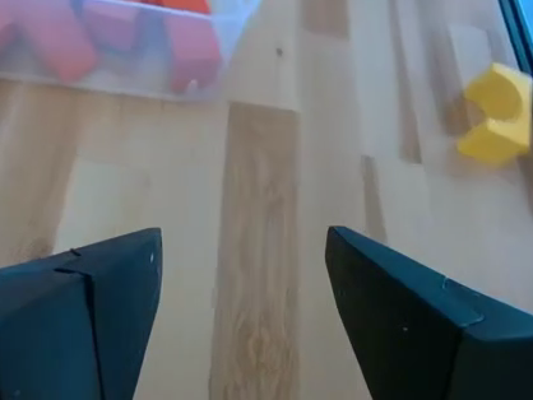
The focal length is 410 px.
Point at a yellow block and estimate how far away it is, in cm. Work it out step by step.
Location: (494, 143)
Edge pixels: (491, 164), (505, 66)
Size in the image = √((505 − 491)² + (164 − 66)²) = 99 px
Actual size ≈ 6.9 cm
Distance = focal length × actual size / size in the image = 410 × 6.9 / 99 = 28.6 cm
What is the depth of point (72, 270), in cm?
6.7
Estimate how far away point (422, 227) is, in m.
0.26
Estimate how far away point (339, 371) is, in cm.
21.5
